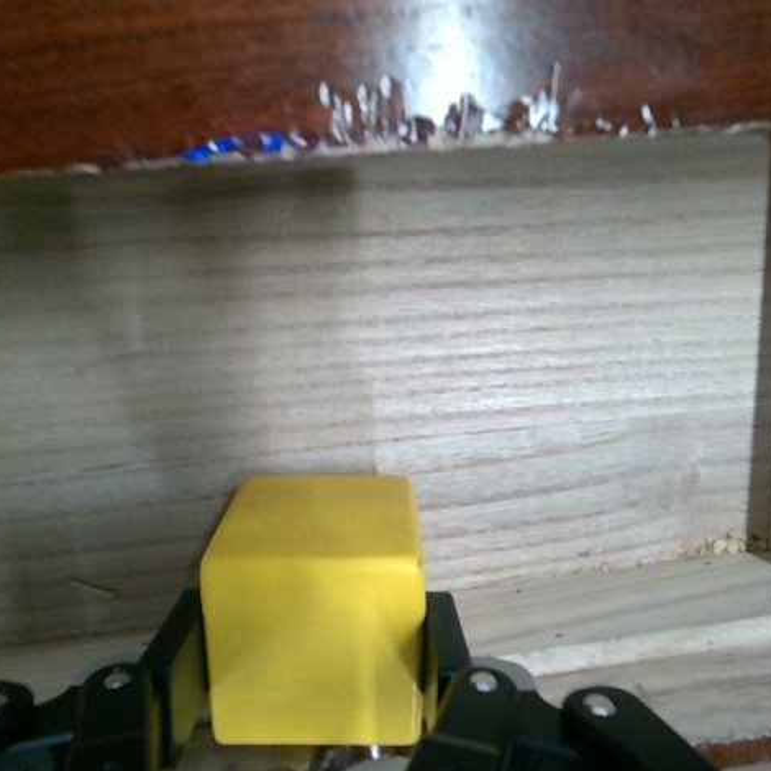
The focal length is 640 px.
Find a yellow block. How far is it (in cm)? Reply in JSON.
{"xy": [314, 566], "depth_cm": 13.7}
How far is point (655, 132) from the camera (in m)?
0.107
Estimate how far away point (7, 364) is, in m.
0.185
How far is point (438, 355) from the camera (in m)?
0.200
